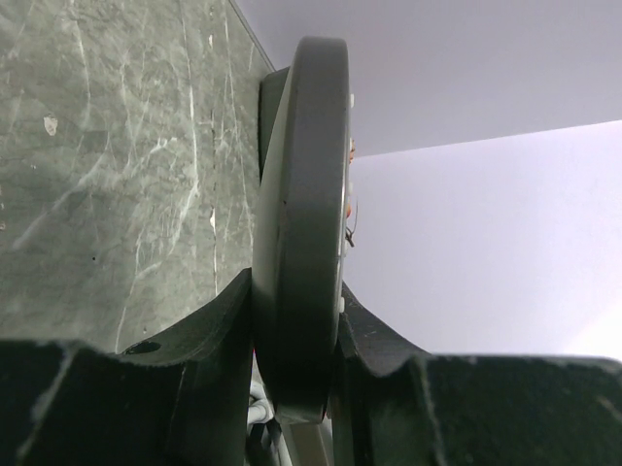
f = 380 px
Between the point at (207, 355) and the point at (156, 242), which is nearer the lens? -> The point at (207, 355)
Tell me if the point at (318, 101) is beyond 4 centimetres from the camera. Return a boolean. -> True
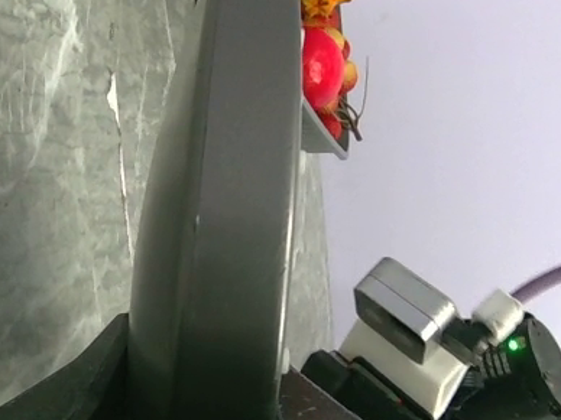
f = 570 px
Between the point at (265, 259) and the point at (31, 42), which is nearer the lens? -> The point at (265, 259)
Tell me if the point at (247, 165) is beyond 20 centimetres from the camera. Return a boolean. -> False
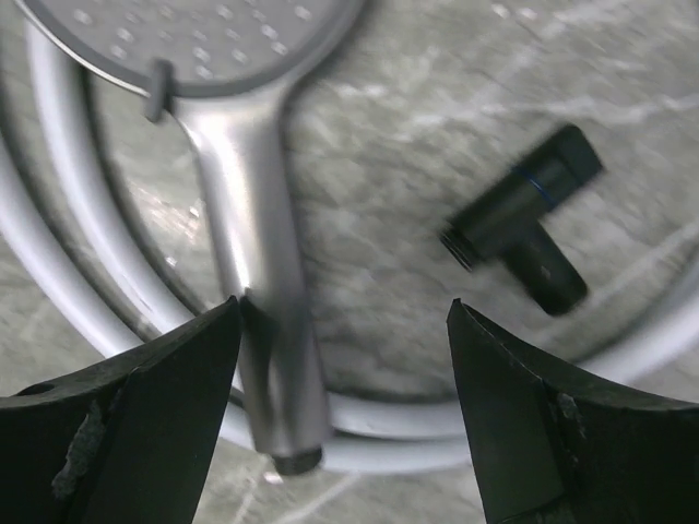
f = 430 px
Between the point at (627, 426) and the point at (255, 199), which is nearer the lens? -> The point at (627, 426)
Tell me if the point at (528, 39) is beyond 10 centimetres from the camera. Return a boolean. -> True
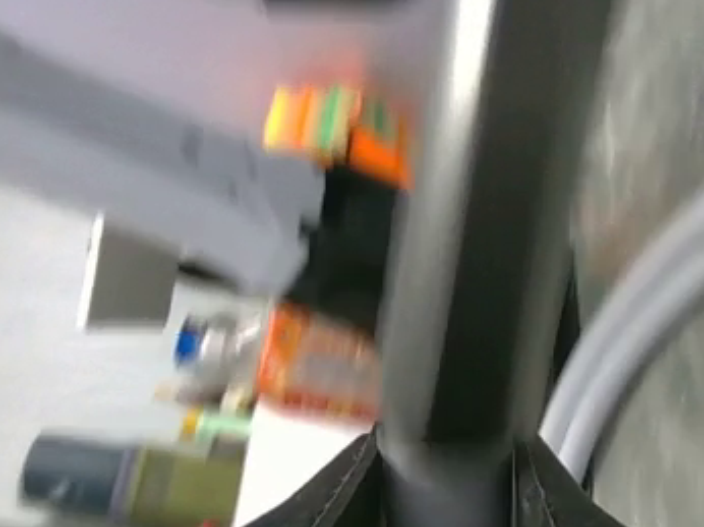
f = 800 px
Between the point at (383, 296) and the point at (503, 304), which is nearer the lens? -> The point at (503, 304)
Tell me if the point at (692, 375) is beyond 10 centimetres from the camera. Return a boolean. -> True
